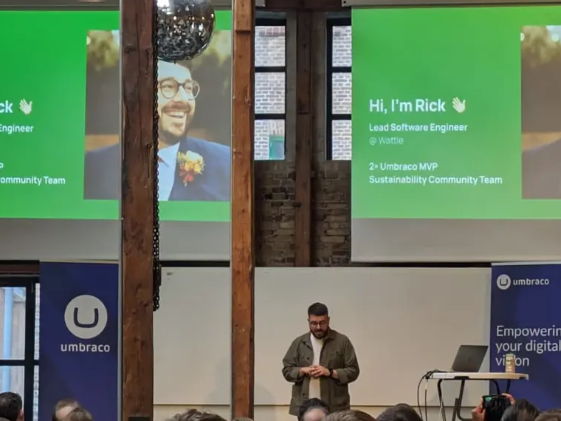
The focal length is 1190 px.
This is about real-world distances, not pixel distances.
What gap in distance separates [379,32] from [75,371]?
4.16 meters

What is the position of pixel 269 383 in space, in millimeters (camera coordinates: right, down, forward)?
(-105, 1593, 10983)

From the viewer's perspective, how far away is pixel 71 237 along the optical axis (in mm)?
11219

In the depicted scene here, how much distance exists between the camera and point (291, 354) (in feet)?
30.2

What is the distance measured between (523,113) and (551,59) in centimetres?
58

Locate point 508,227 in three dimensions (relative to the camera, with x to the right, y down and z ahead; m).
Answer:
(2.09, 0.16, 10.89)

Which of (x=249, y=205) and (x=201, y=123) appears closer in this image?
(x=249, y=205)

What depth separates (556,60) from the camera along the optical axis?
435 inches

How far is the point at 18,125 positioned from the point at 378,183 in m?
3.43

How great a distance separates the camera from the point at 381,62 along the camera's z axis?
11114 millimetres

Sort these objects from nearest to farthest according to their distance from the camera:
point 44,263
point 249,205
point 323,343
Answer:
1. point 249,205
2. point 323,343
3. point 44,263

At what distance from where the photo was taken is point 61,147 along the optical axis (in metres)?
11.3

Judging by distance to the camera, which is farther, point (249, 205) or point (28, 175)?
point (28, 175)

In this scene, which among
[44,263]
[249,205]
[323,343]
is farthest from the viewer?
[44,263]

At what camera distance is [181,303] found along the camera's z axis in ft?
36.5

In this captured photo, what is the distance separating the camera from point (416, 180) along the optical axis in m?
10.9

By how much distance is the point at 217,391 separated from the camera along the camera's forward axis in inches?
434

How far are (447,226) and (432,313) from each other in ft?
2.66

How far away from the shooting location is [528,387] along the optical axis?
33.7ft

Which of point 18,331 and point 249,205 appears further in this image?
point 18,331

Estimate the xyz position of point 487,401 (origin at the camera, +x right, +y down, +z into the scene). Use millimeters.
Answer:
(1382, 1274, 7939)

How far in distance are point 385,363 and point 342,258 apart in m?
1.15

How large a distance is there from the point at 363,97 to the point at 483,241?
173 centimetres
